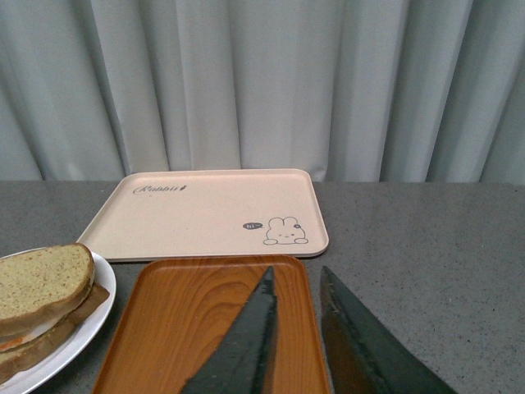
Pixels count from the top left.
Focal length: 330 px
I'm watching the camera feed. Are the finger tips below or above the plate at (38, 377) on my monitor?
Above

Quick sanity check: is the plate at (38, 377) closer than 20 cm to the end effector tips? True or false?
False

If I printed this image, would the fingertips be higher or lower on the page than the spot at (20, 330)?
Higher

